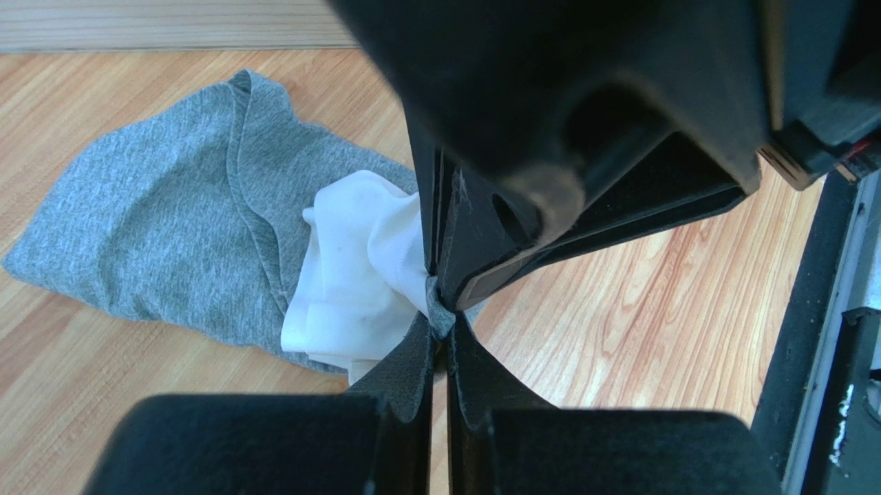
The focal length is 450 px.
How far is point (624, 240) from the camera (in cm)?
10.5
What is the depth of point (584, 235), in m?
0.093
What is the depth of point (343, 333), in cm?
15.1
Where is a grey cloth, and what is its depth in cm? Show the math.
Pixel: (166, 236)
Edges: (170, 322), (268, 80)
Span in pixels = √((268 − 170)² + (322 − 80)²) = 261 px
Real span ≈ 9.8 cm
Distance = focal length × real span / span in pixels = 450 × 9.8 / 261 = 16.9 cm
